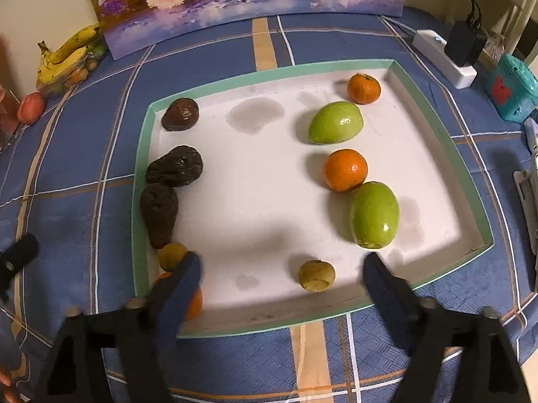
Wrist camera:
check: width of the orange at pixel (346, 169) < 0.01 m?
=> no
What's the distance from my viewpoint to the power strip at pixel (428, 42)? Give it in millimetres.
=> 259 mm
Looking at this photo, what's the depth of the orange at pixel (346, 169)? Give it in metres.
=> 0.171 m
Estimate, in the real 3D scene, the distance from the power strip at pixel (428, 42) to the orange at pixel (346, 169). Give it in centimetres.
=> 29.3 cm
